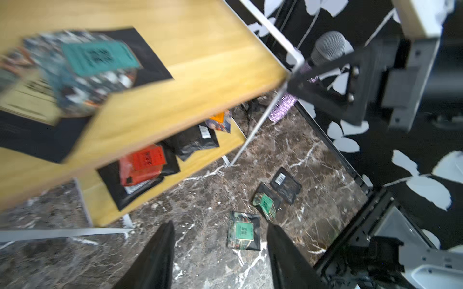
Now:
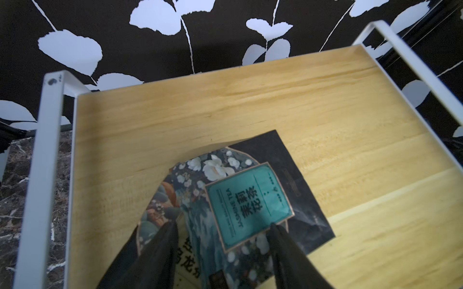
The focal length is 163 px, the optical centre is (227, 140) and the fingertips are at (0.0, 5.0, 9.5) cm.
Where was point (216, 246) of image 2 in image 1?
[66, 73]
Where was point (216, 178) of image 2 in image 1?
[70, 42]
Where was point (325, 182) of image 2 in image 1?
[168, 51]
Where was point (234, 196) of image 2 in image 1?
[86, 51]
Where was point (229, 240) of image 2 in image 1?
[79, 72]
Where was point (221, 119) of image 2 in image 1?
[83, 15]
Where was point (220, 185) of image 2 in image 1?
[74, 45]
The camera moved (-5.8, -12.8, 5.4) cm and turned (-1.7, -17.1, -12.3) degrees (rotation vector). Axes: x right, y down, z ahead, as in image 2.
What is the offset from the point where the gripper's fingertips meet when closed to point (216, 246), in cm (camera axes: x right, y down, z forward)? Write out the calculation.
Match in image 1: (66, 73)
Lens distortion: small
Corrected for the turn = (66, 73) rotated by (1.7, 17.1, 12.3) degrees = (154, 58)
Shift in y = 58 - 246 = -188 px
Pixels from centre = 58 - 140 = -82 px
Depth = (focal length * move down - pixels from centre * move ahead) / shift = (163 * (-12.8) - (-82) * 5.4) / (-188) = (-2086.4 - (-442.8)) / (-188) = -1643.6 / (-188) = 8.7 cm
Right of the camera ~ -0.6 cm
Down from the camera ~ 5.4 cm
Offset = (right, down, depth) - fingertips = (-0.6, 5.4, 8.7) - (0.0, 5.0, 9.5) = (-0.6, 0.4, -0.8) cm
Between the fingers? yes
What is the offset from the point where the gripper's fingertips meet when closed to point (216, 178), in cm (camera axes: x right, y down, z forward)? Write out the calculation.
Match in image 1: (70, 42)
Lens distortion: small
Corrected for the turn = (70, 42) rotated by (1.7, 17.1, 12.3) degrees = (162, 32)
Shift in y = 32 - 178 = -146 px
Pixels from centre = 32 - 140 = -108 px
Depth = (focal length * move down - pixels from centre * move ahead) / shift = (163 * (-12.8) - (-108) * 5.4) / (-146) = (-2086.4 - (-583.2)) / (-146) = -1503.2 / (-146) = 10.3 cm
Right of the camera = (x - centre x) * depth / focal length = (216 - 227) * 10.3 / 163 = -0.7 cm
Down from the camera = (y - centre y) * depth / focal length = (178 - 140) * 10.3 / 163 = 2.4 cm
Offset = (right, down, depth) - fingertips = (-0.7, 2.4, 10.3) - (0.0, 5.0, 9.5) = (-0.7, -2.6, 0.8) cm
Between the fingers? no
